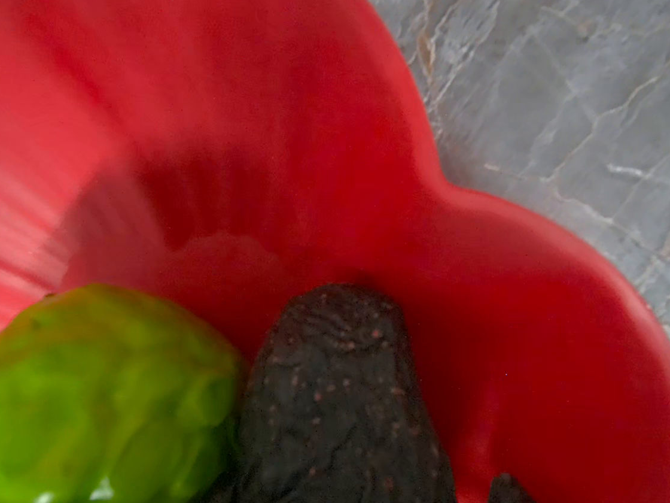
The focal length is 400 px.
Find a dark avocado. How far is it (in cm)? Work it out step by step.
Position in the image: (347, 448)
Edge pixels: (237, 452), (444, 452)
Size in pixels = 444 - 237 = 207 px
True size ≈ 4.3 cm
Distance from the camera = focal length · true size / size in pixels = 400 · 4.3 / 207 = 8.3 cm
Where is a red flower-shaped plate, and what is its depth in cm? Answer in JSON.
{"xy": [192, 88], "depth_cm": 8.7}
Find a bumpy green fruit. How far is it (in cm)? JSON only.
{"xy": [56, 448], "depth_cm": 7.3}
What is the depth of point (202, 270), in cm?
12.7
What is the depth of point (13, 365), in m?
0.078
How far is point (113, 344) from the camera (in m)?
0.085
